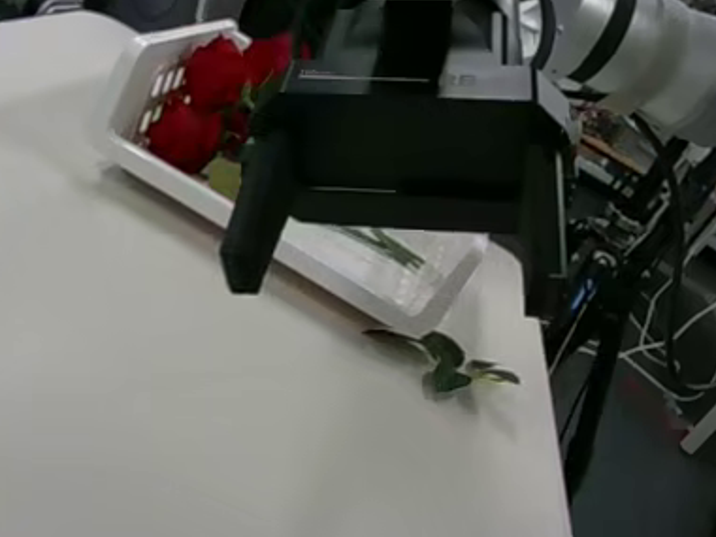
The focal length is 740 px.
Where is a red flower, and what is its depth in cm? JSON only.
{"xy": [179, 136], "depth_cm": 70.7}
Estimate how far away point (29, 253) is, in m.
0.529
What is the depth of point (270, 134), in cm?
28.6
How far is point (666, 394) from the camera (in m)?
2.942
